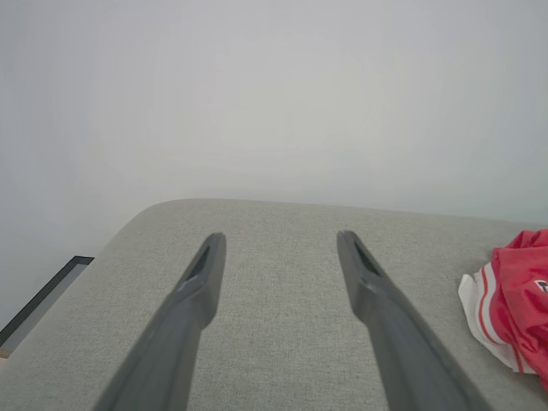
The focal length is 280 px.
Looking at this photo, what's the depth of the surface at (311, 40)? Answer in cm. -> 50.3 cm
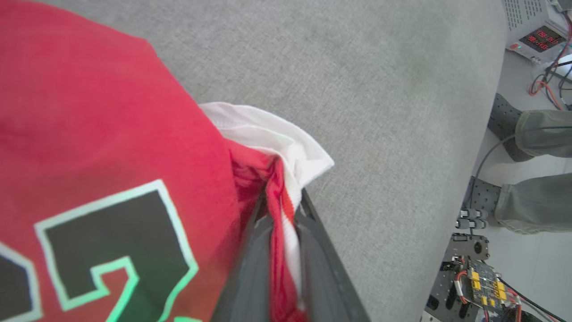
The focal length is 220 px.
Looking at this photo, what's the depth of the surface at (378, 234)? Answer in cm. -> 17.6 cm
